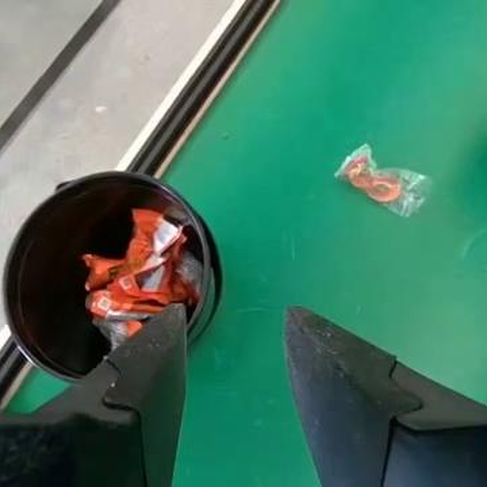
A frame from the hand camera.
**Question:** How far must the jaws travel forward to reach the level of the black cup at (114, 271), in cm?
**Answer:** roughly 24.3cm

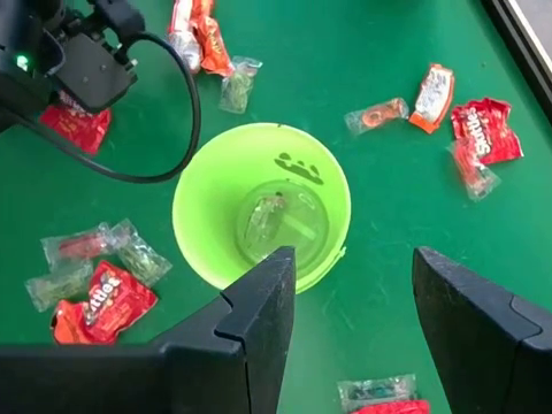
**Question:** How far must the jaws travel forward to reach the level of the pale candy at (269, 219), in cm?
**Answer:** roughly 27.3cm

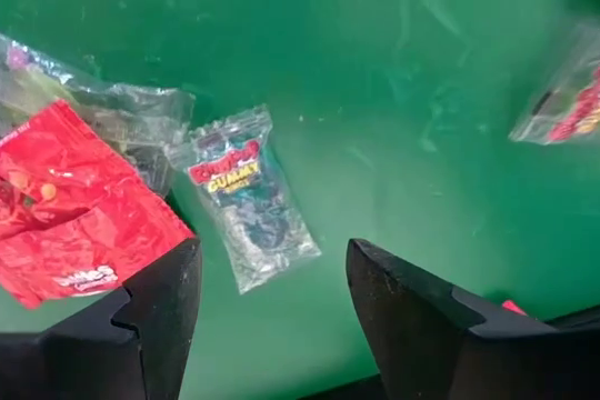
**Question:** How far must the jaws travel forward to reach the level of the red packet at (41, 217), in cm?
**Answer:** roughly 2.4cm

